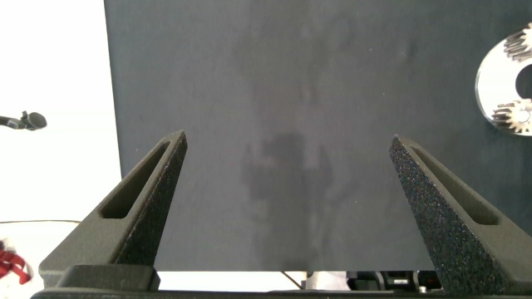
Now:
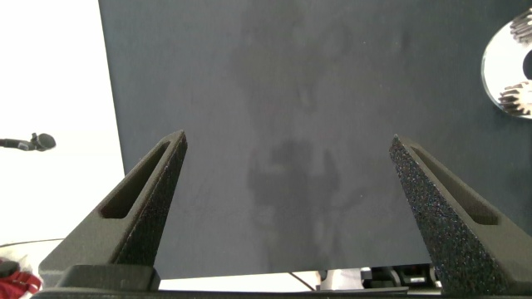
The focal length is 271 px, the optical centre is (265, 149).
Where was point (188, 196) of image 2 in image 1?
[184, 190]
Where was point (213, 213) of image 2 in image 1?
[208, 208]
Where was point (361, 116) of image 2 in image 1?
[361, 122]
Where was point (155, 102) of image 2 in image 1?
[155, 93]
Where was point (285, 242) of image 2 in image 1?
[278, 241]
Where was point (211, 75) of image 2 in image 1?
[215, 71]
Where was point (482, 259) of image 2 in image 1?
on the gripper
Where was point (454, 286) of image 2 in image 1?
on the gripper
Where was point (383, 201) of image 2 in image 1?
[376, 206]
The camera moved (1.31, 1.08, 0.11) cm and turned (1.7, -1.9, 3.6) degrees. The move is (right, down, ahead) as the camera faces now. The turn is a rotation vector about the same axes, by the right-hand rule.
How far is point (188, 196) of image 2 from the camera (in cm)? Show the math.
In image 1: (184, 190)
Lens distortion: small
Without the rotation = (184, 190) rotated by (-1.7, 1.9, -3.6) degrees = (196, 203)
Disparity in x = 196 - 188 = 8 px, too small to triangulate
Depth by eye ~ 42.1 cm
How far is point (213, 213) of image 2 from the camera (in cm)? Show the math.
In image 1: (208, 208)
Lens distortion: small
Without the rotation = (208, 208) rotated by (-1.7, 1.9, -3.6) degrees = (221, 219)
Disparity in x = 221 - 213 = 8 px, too small to triangulate
Depth by eye ~ 41.8 cm
